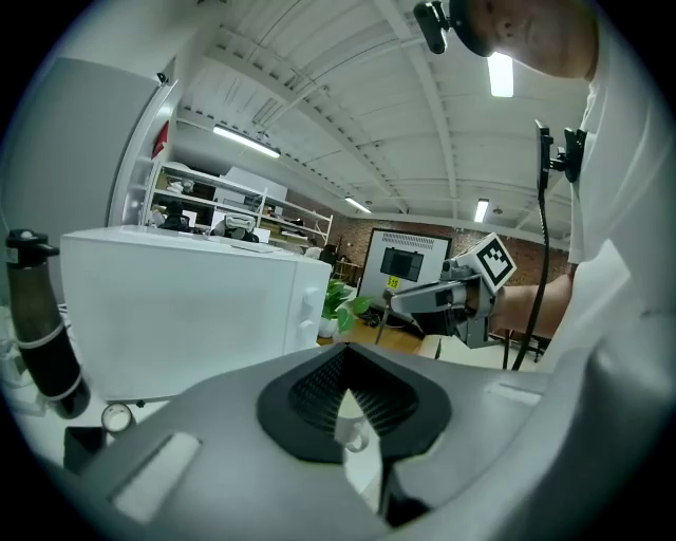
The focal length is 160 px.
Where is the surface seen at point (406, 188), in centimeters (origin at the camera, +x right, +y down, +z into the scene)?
(158.7, -198.2, 350.7)

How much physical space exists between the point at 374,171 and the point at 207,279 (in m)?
3.597

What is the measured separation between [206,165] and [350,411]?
499.4 cm

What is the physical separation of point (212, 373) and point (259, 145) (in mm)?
3048

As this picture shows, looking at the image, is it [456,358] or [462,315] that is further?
[456,358]

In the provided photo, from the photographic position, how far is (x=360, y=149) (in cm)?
249.4

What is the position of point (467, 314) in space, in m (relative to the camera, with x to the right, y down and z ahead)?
(0.184, 0.066, 0.193)

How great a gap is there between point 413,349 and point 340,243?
16.996ft

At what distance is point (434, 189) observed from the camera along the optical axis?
3109 mm

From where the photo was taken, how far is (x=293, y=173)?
143.34 inches

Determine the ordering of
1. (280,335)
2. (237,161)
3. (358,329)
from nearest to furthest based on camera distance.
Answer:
(280,335)
(358,329)
(237,161)

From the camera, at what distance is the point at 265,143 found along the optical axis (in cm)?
258.1

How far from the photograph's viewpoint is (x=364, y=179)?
140.93 inches

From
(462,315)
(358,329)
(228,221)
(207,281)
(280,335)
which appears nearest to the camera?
(207,281)

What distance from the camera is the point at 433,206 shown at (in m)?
3.848

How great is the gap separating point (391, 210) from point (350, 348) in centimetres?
527.9

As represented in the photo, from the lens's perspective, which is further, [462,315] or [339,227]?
[339,227]

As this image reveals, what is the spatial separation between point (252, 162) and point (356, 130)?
7.953 ft

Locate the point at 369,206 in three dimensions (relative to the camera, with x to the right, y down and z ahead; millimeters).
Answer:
(883, -1990, 4807)

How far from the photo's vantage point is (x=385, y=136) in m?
2.019

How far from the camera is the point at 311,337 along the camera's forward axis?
1.193 ft

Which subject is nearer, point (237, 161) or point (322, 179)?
point (237, 161)

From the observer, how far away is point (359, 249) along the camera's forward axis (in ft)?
16.762
